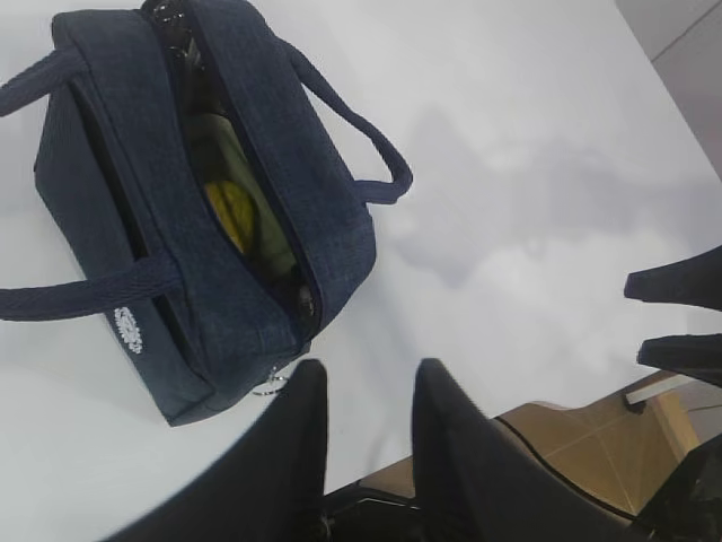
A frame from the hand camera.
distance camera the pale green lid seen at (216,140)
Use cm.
Roughly 39.1 cm
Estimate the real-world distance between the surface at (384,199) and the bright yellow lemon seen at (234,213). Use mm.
Roughly 98 mm
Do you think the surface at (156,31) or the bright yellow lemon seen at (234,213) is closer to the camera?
The surface at (156,31)
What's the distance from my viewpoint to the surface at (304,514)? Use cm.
Roughly 8.3 cm
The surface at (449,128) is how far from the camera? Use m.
Roughly 0.606 m
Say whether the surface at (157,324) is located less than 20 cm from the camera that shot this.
No
